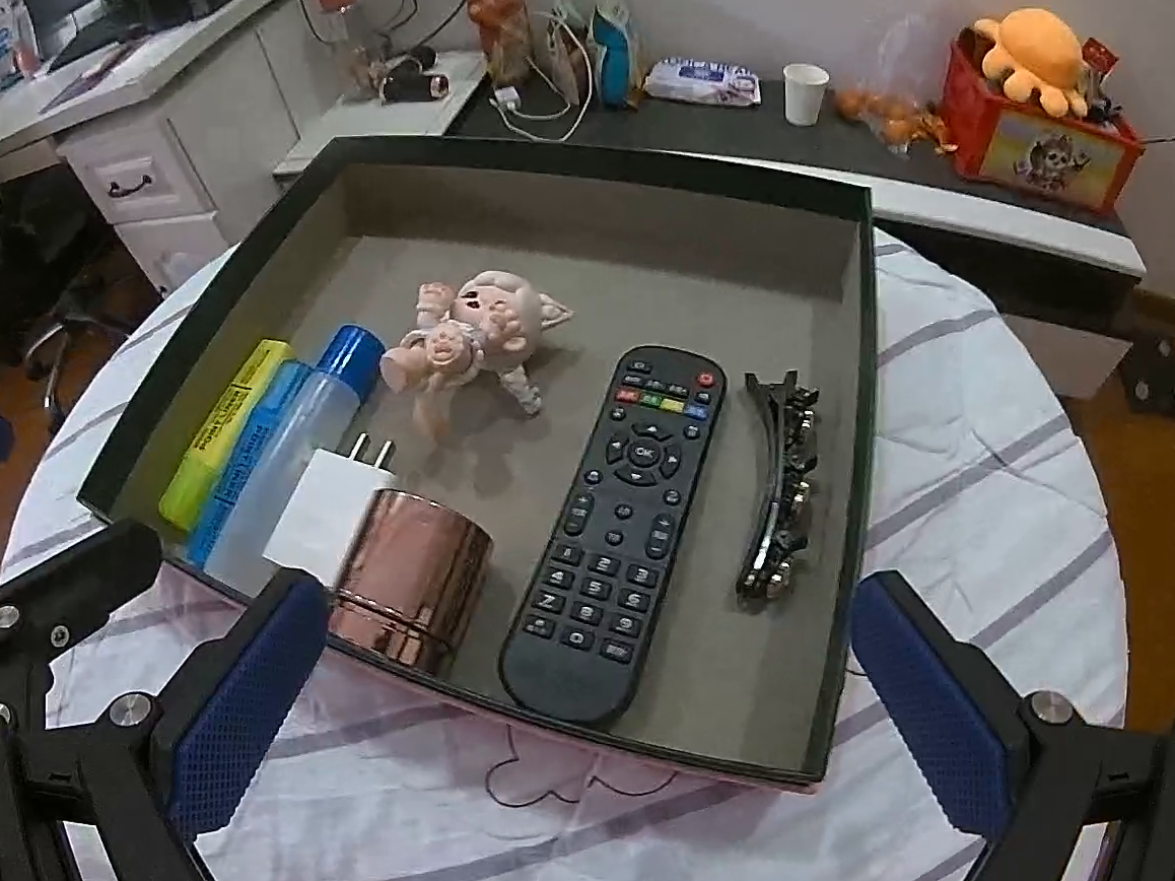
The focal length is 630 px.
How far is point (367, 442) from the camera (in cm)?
24.5
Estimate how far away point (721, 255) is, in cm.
28.9
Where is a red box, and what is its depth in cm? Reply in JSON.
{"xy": [1072, 160], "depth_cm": 71.9}
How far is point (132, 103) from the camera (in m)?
0.637
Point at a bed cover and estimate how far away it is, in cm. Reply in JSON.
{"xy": [378, 857], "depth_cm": 16.4}
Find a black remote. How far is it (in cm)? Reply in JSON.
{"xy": [586, 618], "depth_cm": 19.0}
